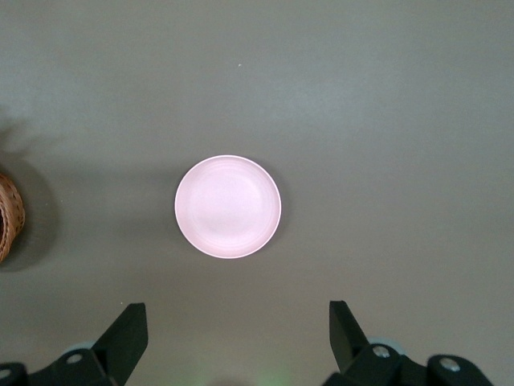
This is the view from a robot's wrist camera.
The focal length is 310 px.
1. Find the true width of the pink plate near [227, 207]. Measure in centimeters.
about 19.9 cm
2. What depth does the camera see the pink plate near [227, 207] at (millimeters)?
about 593 mm
